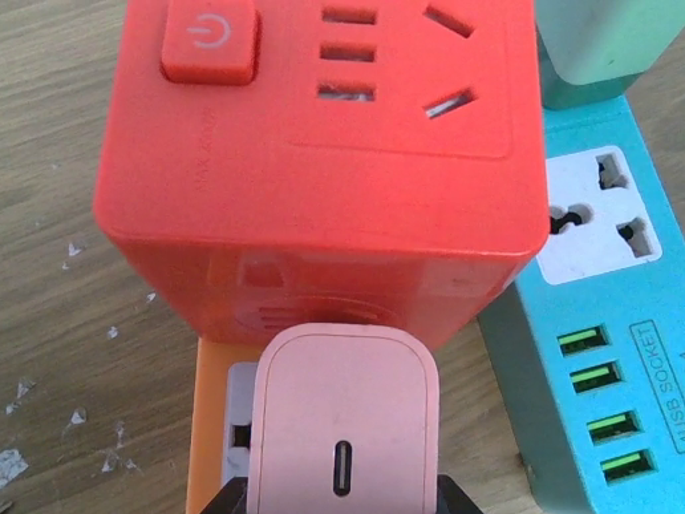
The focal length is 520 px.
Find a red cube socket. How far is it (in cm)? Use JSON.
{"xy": [317, 162], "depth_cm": 6.6}
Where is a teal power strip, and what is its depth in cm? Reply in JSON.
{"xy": [636, 425], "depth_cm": 12.5}
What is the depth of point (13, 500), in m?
0.141
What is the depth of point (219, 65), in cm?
6.7
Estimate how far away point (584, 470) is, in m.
0.121
